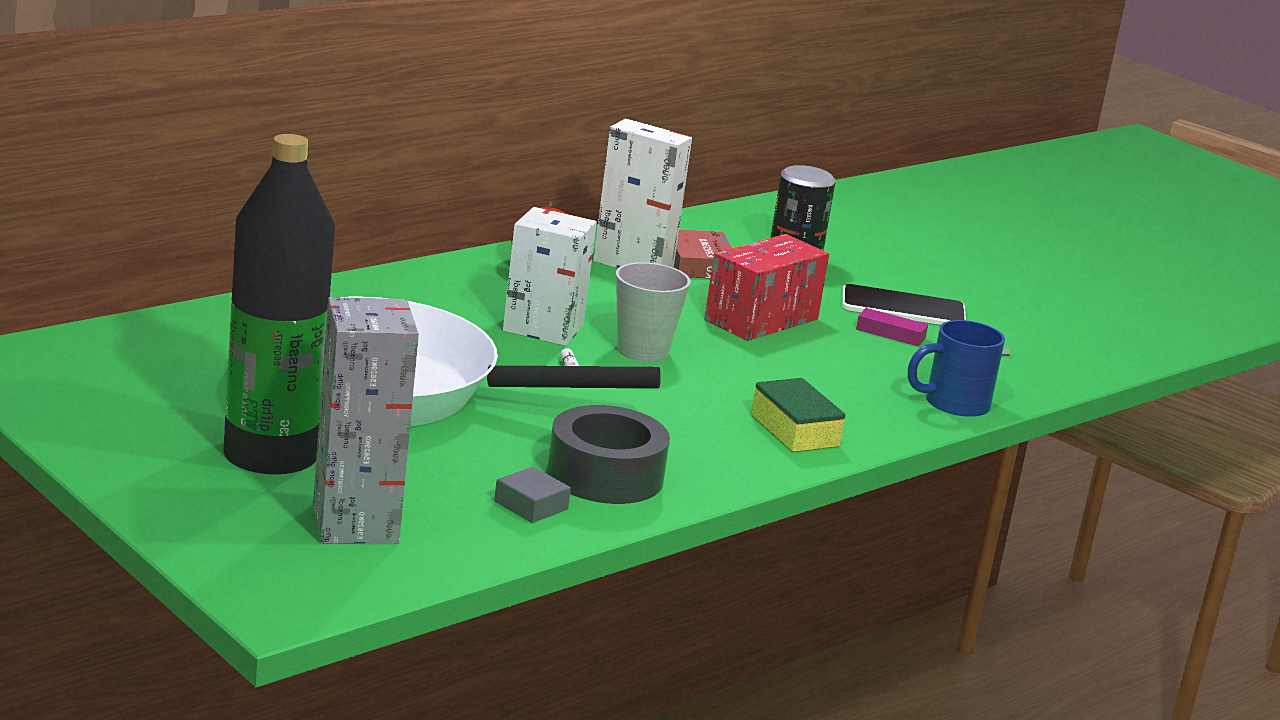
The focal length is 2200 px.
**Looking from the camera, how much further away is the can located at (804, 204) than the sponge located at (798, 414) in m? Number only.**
0.40

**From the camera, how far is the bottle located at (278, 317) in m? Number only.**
1.96

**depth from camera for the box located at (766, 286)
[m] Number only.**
2.44

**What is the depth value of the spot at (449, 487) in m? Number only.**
2.05

